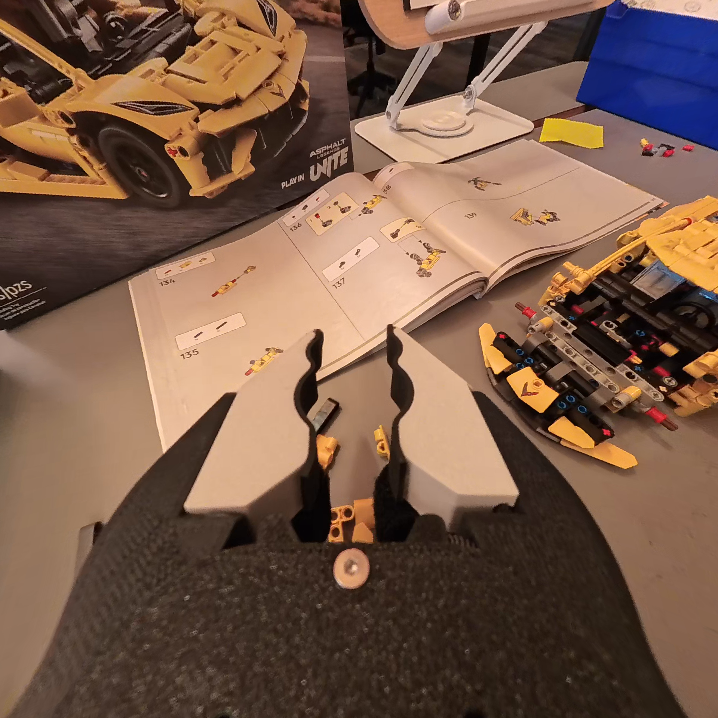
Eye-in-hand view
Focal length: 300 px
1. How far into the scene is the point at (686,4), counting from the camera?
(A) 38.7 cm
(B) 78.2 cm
(A)
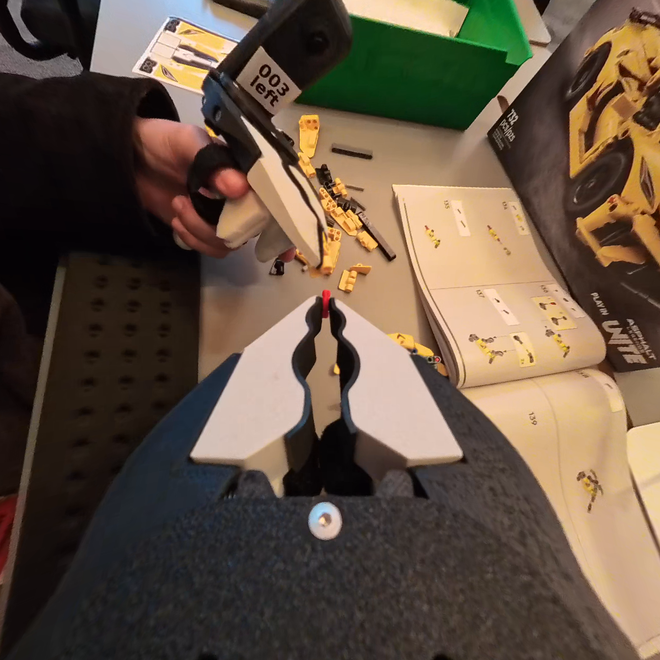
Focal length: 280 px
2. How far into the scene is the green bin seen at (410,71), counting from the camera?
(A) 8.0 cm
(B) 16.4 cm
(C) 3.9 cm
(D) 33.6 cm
(D)
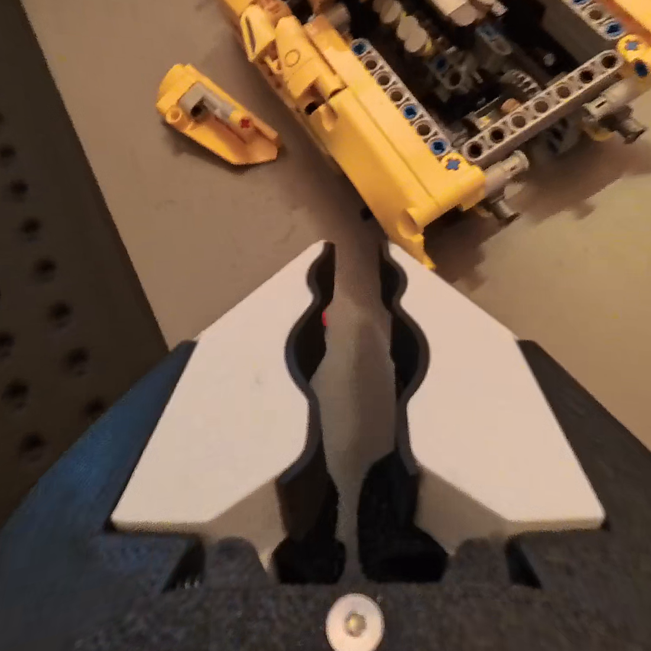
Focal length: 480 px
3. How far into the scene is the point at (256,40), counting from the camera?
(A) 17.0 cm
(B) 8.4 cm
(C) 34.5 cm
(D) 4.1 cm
(A)
